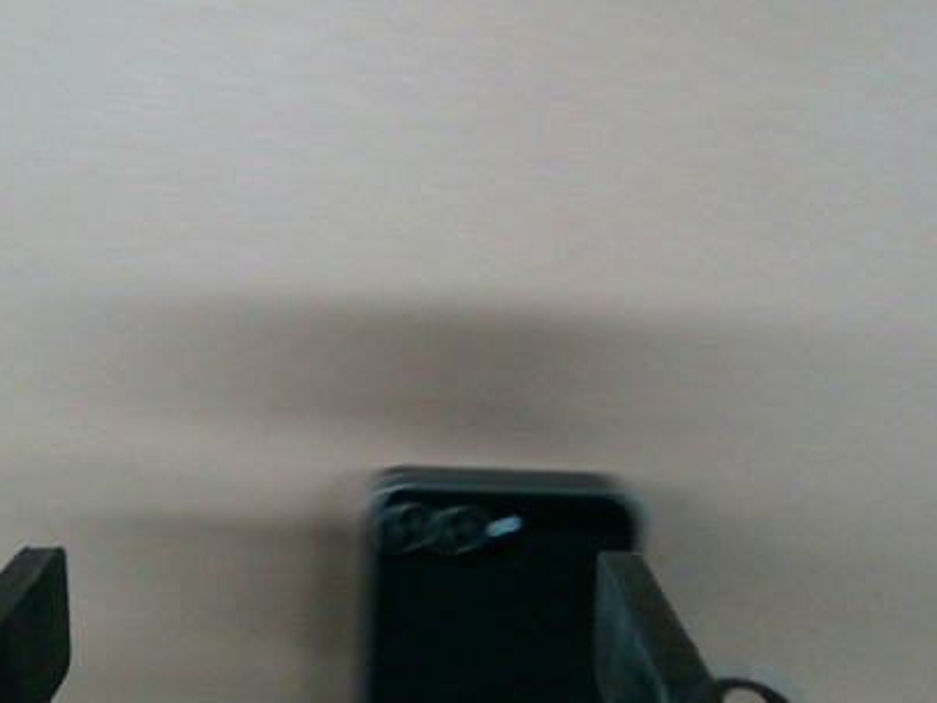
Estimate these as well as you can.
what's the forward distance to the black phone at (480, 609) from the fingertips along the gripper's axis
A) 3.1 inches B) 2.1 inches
B
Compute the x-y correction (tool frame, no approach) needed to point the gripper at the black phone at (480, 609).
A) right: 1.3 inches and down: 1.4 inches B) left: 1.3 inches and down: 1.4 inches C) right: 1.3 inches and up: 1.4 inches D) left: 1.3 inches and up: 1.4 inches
A
